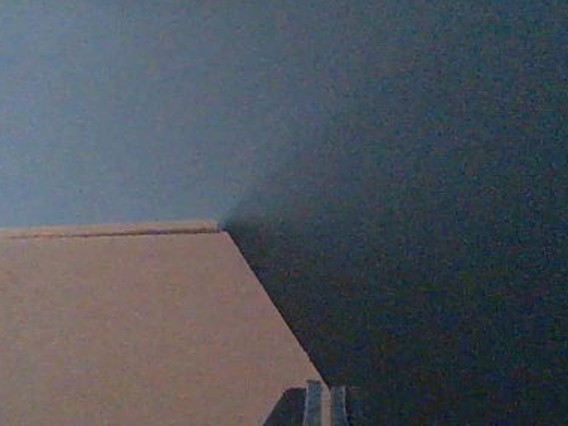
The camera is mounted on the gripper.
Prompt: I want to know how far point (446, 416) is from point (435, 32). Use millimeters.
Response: 100

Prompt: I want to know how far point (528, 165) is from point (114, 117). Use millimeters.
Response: 178

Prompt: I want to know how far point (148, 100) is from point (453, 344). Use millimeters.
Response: 153

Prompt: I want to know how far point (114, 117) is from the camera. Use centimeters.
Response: 25.3

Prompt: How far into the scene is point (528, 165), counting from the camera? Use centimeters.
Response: 13.6

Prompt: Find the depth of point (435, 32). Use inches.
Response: 6.0

